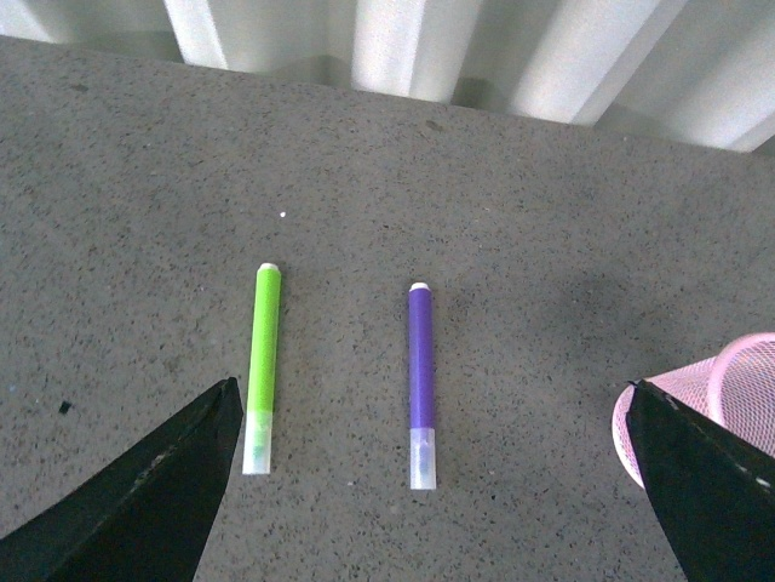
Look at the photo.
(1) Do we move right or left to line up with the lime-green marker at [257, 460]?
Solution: Left
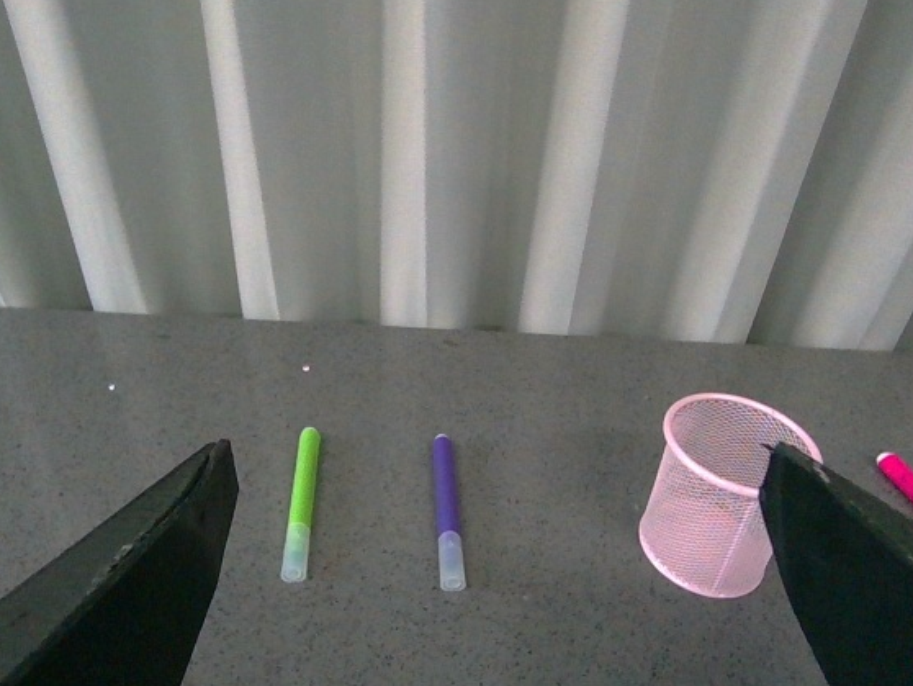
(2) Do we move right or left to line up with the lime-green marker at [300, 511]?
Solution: Left
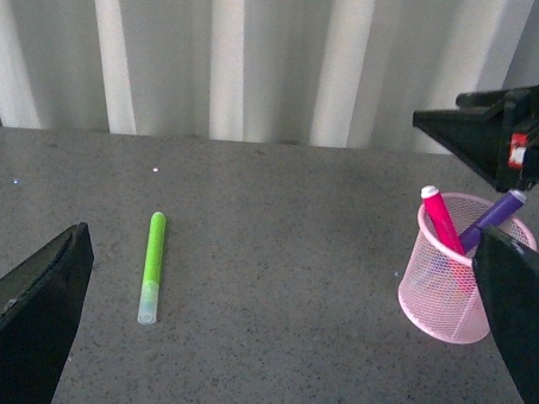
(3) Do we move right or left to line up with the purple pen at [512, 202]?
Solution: Right
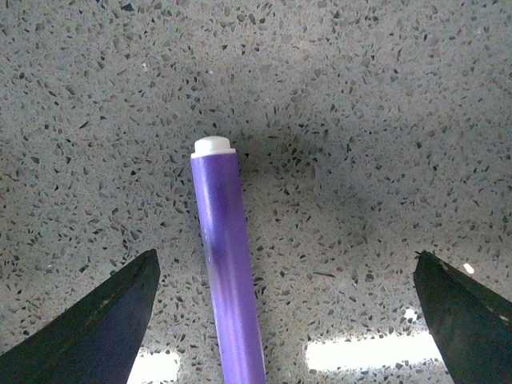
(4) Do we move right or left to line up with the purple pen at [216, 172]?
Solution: Left
